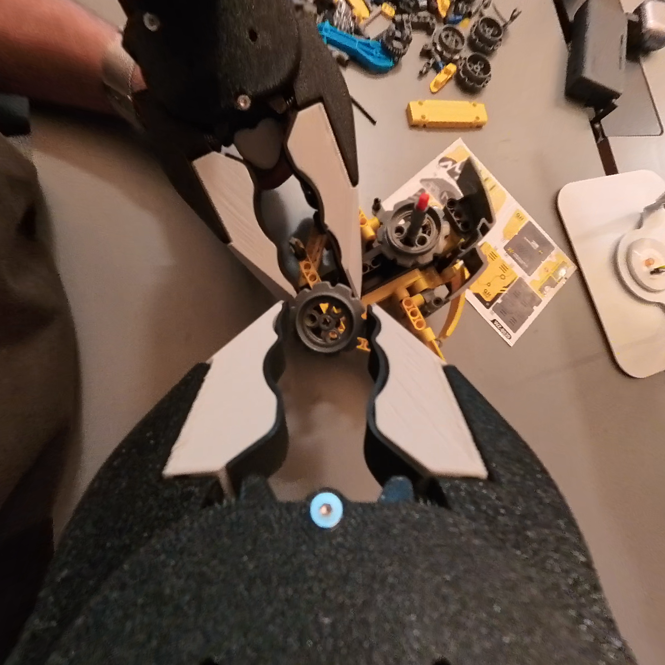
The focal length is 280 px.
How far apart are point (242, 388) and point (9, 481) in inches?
7.10

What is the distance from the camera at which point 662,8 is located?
0.36 meters

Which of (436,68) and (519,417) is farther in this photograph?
(436,68)

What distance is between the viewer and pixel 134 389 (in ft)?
0.71

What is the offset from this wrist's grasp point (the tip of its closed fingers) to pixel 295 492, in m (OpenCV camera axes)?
(-0.030, 0.144, 0.073)

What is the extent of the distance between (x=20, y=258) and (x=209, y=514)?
24.5cm

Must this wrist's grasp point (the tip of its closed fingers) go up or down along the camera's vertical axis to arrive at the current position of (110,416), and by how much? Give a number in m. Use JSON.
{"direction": "down", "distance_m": 0.078}

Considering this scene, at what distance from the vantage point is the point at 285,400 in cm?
23.5

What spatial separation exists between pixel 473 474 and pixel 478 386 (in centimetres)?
23.3

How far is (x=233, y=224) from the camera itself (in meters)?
0.15

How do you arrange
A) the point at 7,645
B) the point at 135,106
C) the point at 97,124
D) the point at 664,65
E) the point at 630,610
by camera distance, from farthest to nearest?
the point at 664,65 > the point at 630,610 > the point at 97,124 > the point at 7,645 > the point at 135,106

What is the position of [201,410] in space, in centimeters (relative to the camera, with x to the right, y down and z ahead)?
(-3.6, 2.1, 7.6)

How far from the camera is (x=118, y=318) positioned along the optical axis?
221 millimetres

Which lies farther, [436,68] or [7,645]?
[436,68]

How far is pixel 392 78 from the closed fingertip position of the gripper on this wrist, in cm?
30.5

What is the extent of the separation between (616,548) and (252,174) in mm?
442

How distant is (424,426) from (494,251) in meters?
0.28

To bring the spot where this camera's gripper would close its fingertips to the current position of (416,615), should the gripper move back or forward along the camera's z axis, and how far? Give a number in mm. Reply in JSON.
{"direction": "back", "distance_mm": 112}

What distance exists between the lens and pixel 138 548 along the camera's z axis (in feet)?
0.17

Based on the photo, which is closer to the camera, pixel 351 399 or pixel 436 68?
pixel 351 399

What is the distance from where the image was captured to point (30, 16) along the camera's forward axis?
0.592ft

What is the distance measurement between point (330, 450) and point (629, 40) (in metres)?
0.65

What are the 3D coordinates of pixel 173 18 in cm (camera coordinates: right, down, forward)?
(-6.6, -13.1, 11.7)

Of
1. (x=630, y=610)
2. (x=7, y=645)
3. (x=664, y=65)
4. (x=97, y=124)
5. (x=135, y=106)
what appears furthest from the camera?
(x=664, y=65)

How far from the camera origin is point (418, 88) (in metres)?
0.30

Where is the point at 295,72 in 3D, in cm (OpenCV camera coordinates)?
(-1.7, -12.1, 13.0)

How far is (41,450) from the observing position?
0.626 ft
